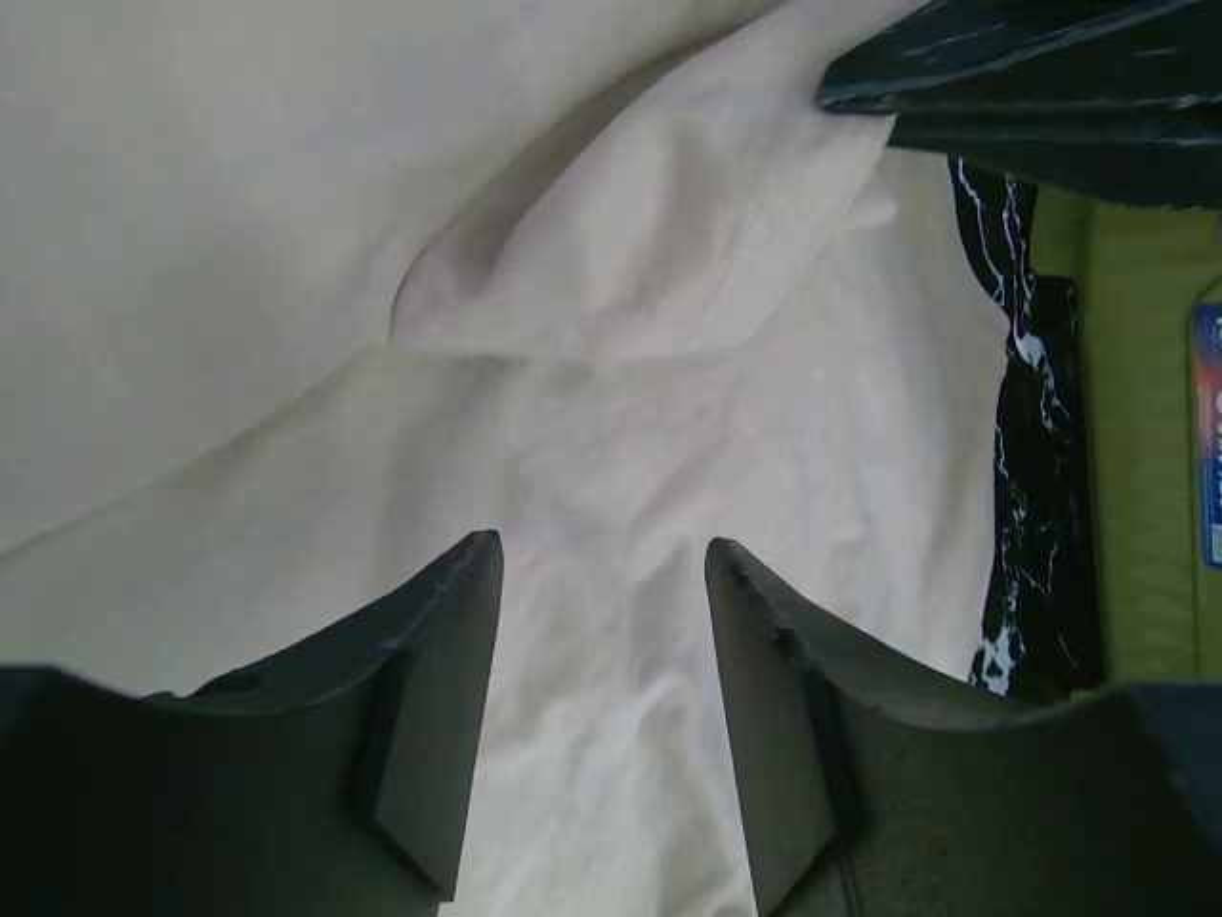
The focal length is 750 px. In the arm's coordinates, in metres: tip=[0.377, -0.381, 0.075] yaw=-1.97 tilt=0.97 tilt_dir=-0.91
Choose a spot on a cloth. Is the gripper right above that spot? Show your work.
Cloth: pixel (375, 277)
Spot straight below the gripper: (475, 526)
Offset right in the image ≈ -0.027 m
Offset up in the image ≈ 0.061 m
Image right, in the arm's axes = (cos(yaw), sin(yaw)) = (cos(-1.97), sin(-1.97)) = (-0.389, -0.921)
Image up, in the arm's axes = (-sin(yaw), cos(yaw)) = (0.921, -0.389)
Move = offset right · image right + offset up · image up = -0.027 · (-0.389, -0.921) + 0.061 · (0.921, -0.389) = (0.067, 0.001) m
Target = tip + move = (0.377, -0.381) + (0.067, 0.001) = (0.444, -0.380) m
Distance to move = √(0.067² + 0.001²) = 0.067 m
Lined up (within 0.02 m)? 0.067 ≥ 0.02, so no
